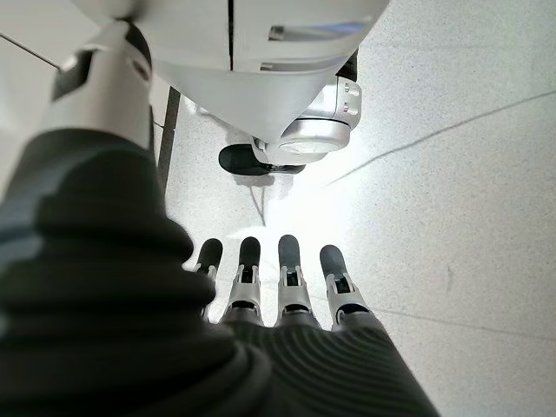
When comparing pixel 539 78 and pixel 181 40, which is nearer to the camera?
pixel 181 40

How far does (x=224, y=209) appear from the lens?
57.3 cm

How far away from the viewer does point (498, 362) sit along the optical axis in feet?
1.82

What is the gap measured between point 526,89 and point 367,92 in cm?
30.3

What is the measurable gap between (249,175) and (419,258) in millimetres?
379

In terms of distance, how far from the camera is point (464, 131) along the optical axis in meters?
0.56

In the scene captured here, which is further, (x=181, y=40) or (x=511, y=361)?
(x=511, y=361)

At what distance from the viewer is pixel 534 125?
0.55m

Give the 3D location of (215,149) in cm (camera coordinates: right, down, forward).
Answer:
(-9.6, -9.1, 57.8)

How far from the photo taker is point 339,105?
0.26 metres

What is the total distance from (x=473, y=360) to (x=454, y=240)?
0.24m

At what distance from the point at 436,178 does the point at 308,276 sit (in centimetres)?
32.3

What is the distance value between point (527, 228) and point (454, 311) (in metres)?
0.22

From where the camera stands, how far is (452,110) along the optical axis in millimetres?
558

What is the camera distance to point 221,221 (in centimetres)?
57.2

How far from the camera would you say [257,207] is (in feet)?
1.87

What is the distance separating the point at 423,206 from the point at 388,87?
0.25 meters

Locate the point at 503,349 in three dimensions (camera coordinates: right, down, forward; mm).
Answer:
(479, 310, 555)

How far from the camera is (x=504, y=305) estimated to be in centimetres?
55.5

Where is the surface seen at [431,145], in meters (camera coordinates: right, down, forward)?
(0.342, -0.094, 0.559)

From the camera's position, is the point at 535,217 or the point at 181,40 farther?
the point at 535,217
